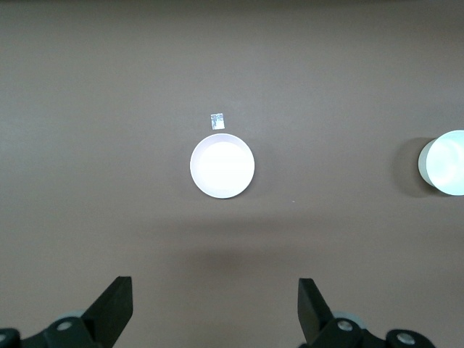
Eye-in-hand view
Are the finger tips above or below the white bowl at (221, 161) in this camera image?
Below.
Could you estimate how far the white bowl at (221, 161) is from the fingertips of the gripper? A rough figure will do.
41 centimetres.
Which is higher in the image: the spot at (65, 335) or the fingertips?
The fingertips.
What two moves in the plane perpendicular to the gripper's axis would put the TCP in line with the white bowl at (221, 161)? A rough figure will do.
Left: 2 centimetres / up: 6 centimetres.
